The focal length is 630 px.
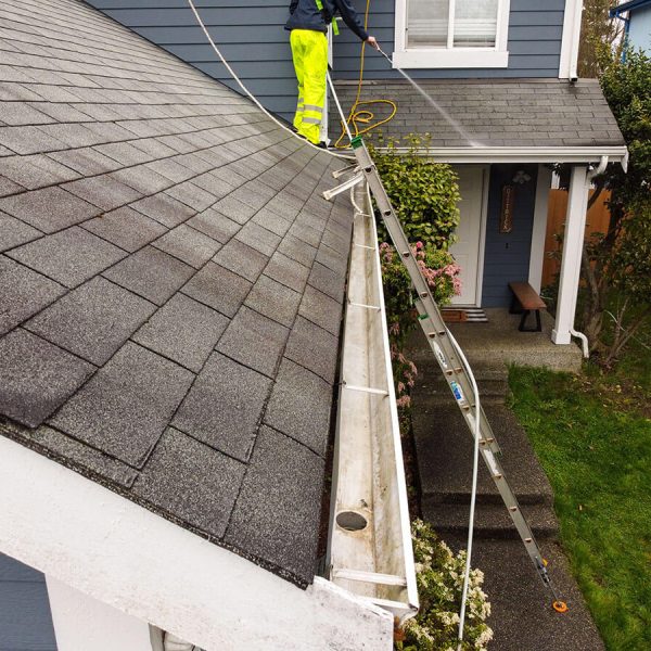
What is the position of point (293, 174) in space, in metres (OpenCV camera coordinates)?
(-0.25, -1.20, 4.99)

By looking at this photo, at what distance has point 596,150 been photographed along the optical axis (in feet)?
25.5

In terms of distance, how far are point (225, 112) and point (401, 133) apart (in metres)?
3.05

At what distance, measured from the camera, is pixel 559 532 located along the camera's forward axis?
560cm

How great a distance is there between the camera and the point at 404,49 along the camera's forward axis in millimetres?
8570

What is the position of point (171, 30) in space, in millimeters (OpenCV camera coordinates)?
(-1769, -3394, 7238)

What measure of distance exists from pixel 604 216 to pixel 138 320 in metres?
13.4

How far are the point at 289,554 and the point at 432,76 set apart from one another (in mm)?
8628

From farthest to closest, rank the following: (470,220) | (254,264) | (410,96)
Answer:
(470,220)
(410,96)
(254,264)

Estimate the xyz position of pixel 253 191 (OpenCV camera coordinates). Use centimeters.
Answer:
(-43, -80, 376)

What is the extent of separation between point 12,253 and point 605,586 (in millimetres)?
5143

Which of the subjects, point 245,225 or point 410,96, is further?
point 410,96

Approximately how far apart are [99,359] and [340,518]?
74cm

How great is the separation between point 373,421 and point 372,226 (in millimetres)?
2830

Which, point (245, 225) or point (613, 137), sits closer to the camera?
point (245, 225)

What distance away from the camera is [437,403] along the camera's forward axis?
7316mm

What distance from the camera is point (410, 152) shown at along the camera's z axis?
721cm

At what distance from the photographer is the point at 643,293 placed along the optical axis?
8539 millimetres

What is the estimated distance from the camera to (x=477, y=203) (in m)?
9.97

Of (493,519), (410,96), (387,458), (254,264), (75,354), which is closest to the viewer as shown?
(75,354)

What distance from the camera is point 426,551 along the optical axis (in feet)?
14.0

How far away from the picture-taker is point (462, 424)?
6.77 m

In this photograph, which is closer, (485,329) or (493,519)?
(493,519)
